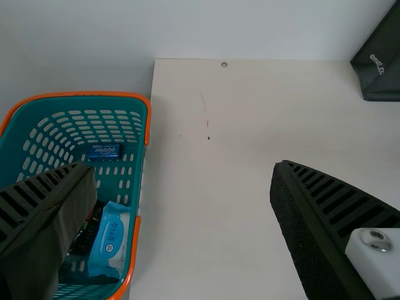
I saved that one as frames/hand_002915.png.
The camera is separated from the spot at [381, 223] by 7.1 cm.
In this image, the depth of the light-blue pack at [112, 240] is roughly 48.7 cm.
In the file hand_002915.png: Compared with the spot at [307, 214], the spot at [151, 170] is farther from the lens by 38.4 cm.
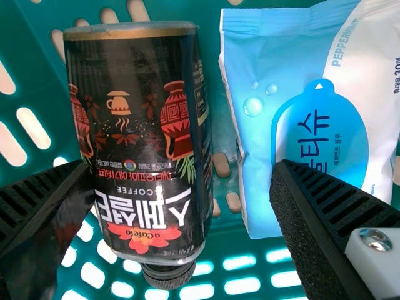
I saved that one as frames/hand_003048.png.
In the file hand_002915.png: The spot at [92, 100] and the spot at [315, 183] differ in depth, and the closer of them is the spot at [315, 183].
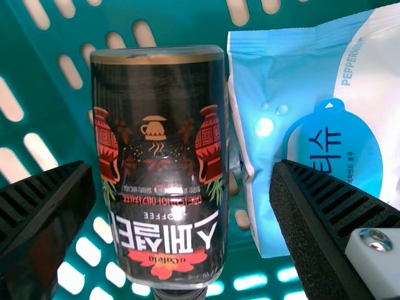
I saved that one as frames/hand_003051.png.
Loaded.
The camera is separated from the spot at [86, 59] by 14.9 cm.
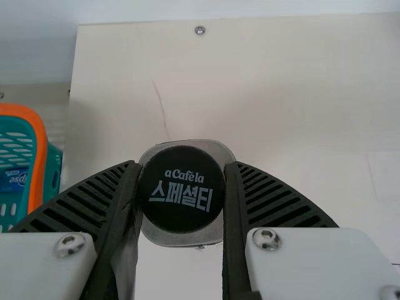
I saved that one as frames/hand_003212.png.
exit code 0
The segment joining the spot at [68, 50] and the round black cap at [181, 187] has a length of 37.6 cm.
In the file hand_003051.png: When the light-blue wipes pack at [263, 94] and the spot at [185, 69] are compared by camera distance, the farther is the light-blue wipes pack at [263, 94].
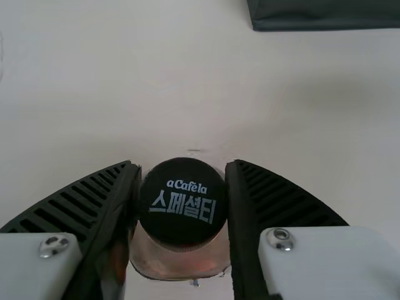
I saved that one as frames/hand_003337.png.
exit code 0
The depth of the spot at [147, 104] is 30.7 cm.
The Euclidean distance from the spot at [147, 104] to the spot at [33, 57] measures 17.3 cm.
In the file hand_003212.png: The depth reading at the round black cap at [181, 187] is 10.3 cm.
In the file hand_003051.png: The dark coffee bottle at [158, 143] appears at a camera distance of 9.9 cm.
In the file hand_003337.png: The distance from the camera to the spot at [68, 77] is 31.5 cm.
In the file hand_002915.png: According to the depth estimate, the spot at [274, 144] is 49.4 cm from the camera.
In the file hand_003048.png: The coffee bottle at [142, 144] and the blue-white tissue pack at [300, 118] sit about 7.0 cm from each other.
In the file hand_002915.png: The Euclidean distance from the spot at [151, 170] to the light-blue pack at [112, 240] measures 16.6 cm.
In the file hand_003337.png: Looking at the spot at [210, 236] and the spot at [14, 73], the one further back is the spot at [14, 73].
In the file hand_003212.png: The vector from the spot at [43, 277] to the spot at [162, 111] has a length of 25.3 cm.
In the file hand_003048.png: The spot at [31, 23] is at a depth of 14.3 cm.
